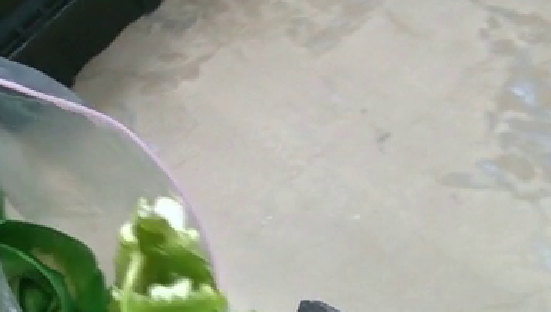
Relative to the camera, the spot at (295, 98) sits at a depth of 58.2 centimetres.
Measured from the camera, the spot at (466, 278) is 49.4 centimetres away.
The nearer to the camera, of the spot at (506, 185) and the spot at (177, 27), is the spot at (506, 185).
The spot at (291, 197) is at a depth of 53.8 centimetres.
